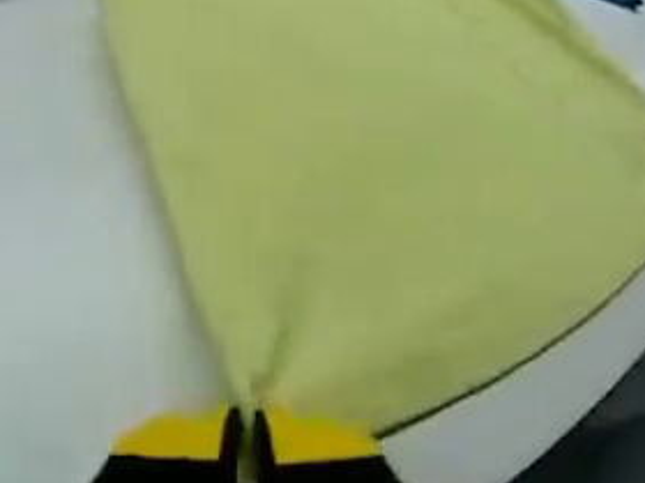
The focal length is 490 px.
How far from the camera would you say the surface at column 21, row 428 is? Give it in mm. Number only. -> 116
In this image, is the surface at column 413, row 116 over 410 millimeters away from the camera? (yes/no) -> no
What's the z-distance of the surface at column 383, row 127 from the camera? Give it in mm. Number only. -> 201
What's the z-distance of the surface at column 208, row 49 from the camera? Give it in mm. Number only. -> 201
Is the surface at column 233, row 272 less than 360 millimeters out from the lens? (yes/no) -> yes
